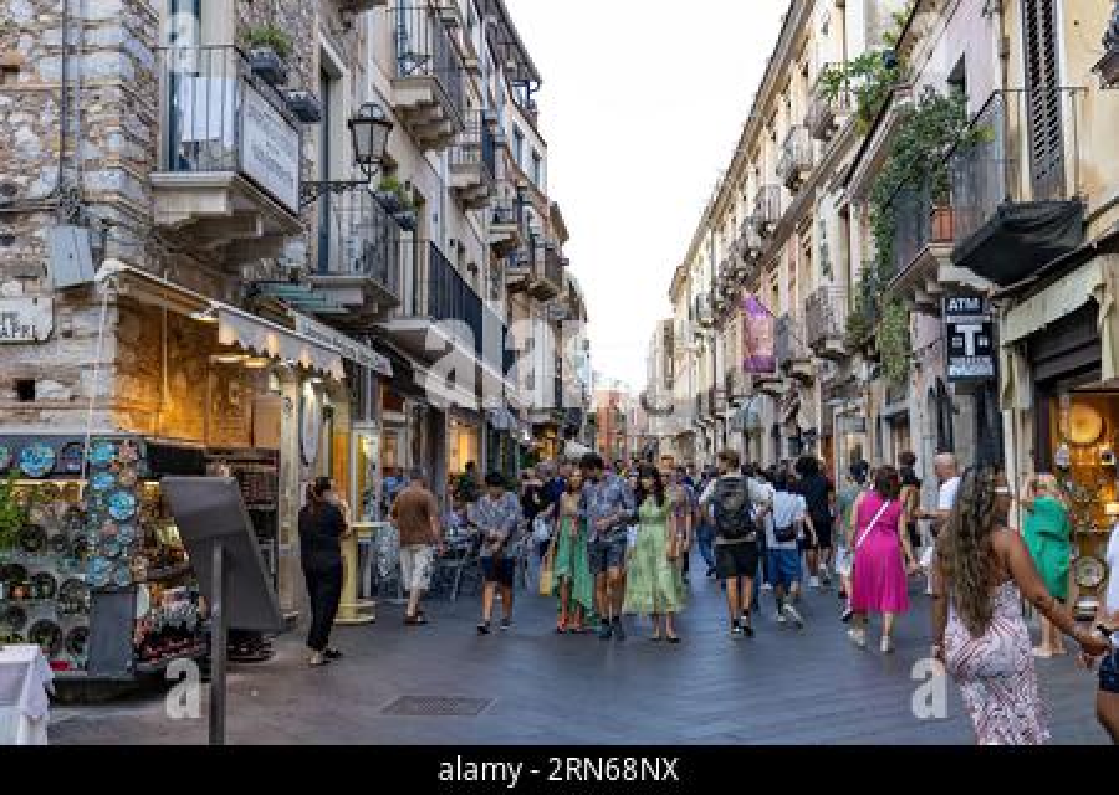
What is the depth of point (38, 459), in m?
9.125
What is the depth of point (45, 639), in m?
8.906
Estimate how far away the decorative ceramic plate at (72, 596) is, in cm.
892.2
